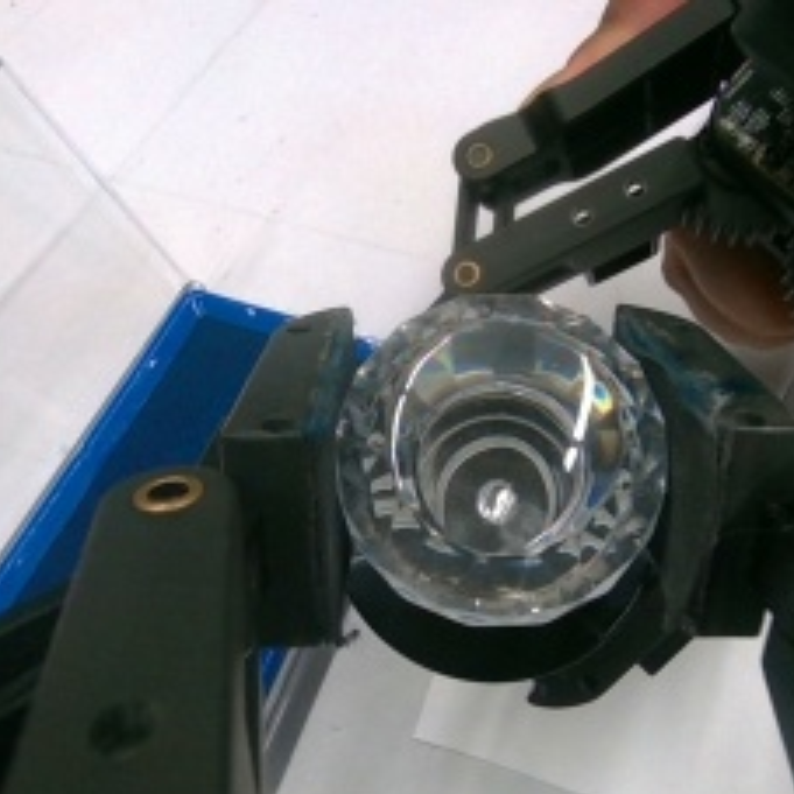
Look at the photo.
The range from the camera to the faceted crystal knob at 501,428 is 9.0cm.
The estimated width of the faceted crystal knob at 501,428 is 3.8cm.
